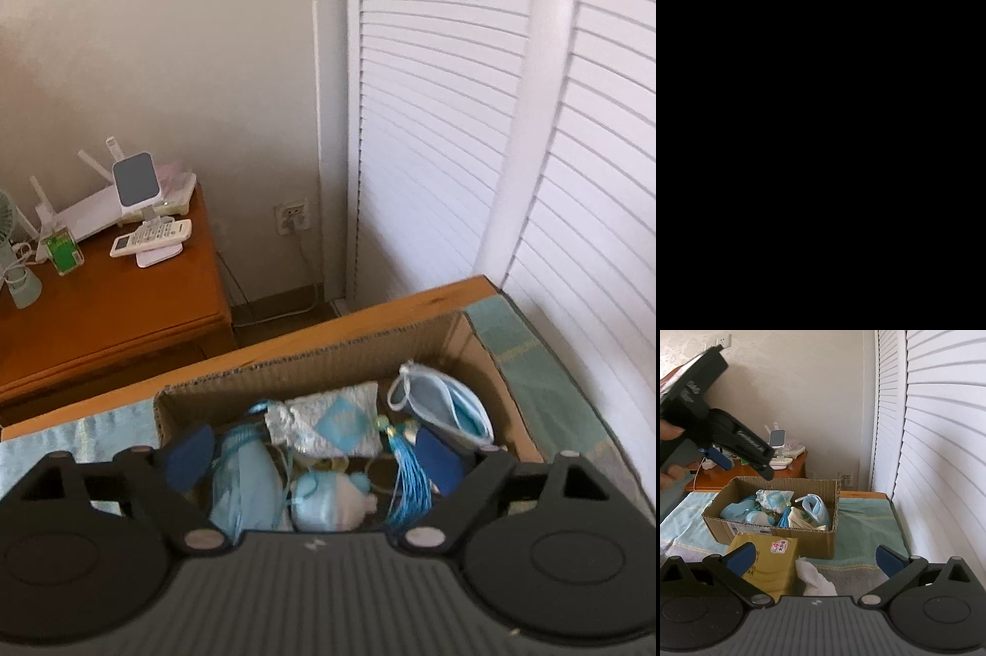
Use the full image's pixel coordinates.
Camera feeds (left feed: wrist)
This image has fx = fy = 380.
In camera coordinates, the blue face mask at column 445, row 409 has a depth of 238 mm.
The camera sees the wooden nightstand at column 92, row 313 at a depth of 452 mm.
From the look of it, the surface at column 30, row 297 is 467 mm from the camera.
Between the surface at column 312, row 446 and the surface at column 284, row 37, the greater distance from the camera belongs to the surface at column 284, row 37.
